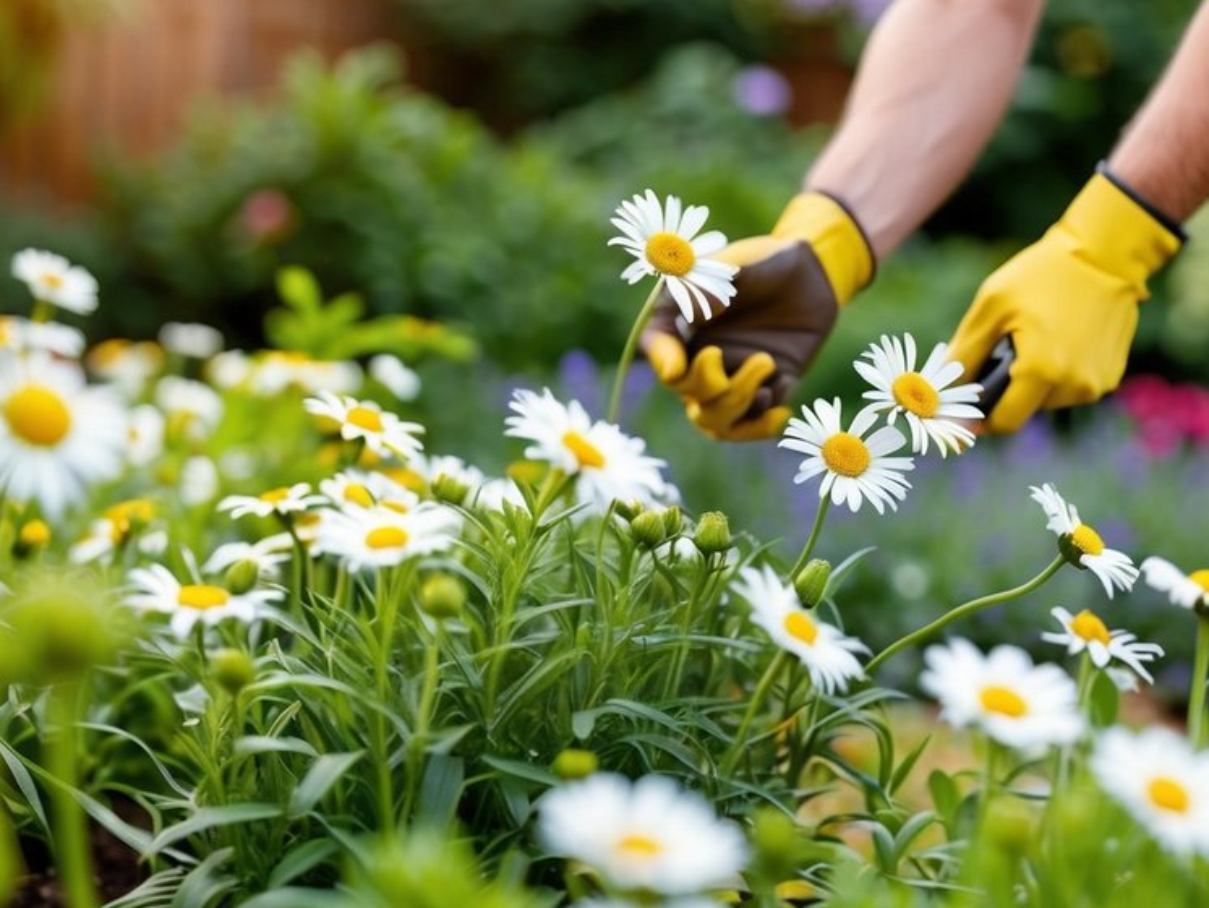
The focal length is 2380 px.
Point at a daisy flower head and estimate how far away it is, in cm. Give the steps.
Pixel: (642, 832)
Edges: (540, 808), (744, 860)
Apparent span = √((744 - 540)² + (860 - 808)²) = 211 px
Actual span ≈ 7.1 cm
Distance from the camera = focal length × actual span / apparent span = 2380 × 7.1 / 211 = 80.1 cm
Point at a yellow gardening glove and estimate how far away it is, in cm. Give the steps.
Pixel: (1068, 304)
Edges: (989, 430), (1140, 203)
Apparent span = √((1140 - 989)² + (430 - 203)²) = 273 px
Actual span ≈ 14.3 cm
Distance from the camera = focal length × actual span / apparent span = 2380 × 14.3 / 273 = 124.7 cm
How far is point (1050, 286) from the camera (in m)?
1.250
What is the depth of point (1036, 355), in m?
1.236
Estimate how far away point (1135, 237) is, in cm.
126.3
